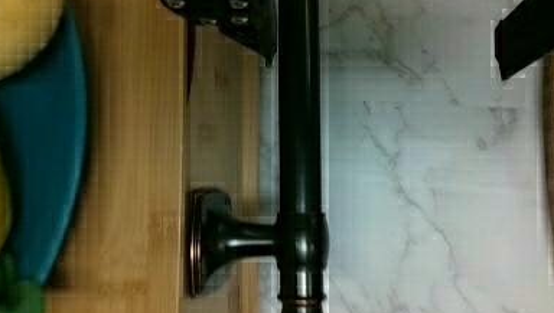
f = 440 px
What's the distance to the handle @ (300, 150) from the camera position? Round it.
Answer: roughly 22 cm
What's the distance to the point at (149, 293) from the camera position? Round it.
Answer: roughly 19 cm
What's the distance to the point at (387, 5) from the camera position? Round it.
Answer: roughly 31 cm
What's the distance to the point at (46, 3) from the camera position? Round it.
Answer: roughly 17 cm
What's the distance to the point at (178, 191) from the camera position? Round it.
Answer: roughly 19 cm
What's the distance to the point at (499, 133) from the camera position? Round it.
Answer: roughly 28 cm
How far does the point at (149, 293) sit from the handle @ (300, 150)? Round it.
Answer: roughly 9 cm
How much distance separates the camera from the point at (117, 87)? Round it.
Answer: roughly 20 cm
